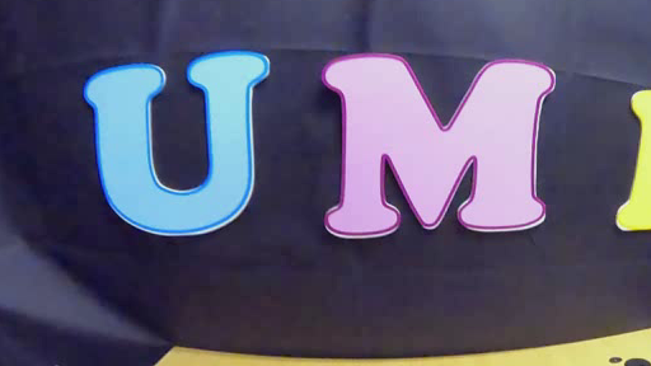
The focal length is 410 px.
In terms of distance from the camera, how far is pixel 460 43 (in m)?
0.56

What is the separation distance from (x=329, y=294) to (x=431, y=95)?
0.40 metres

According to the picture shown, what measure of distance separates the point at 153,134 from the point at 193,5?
240mm

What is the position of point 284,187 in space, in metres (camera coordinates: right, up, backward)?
(-0.065, -0.007, -0.634)

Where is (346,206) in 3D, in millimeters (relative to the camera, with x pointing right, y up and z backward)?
(31, -40, -620)

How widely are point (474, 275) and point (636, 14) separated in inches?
24.34

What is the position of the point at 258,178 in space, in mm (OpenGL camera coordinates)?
(-106, 8, -634)

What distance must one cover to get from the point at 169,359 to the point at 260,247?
0.37m

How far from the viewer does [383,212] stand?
614 millimetres

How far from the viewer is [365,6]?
57.1 cm

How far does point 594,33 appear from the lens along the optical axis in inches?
20.79

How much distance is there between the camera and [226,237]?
675 millimetres

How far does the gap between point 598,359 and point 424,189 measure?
48.6cm

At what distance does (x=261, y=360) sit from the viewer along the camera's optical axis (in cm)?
72.3

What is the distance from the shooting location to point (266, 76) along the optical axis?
1.974 ft

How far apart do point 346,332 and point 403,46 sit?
0.54 metres

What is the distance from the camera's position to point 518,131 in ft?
1.85

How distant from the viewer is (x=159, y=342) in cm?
76.8
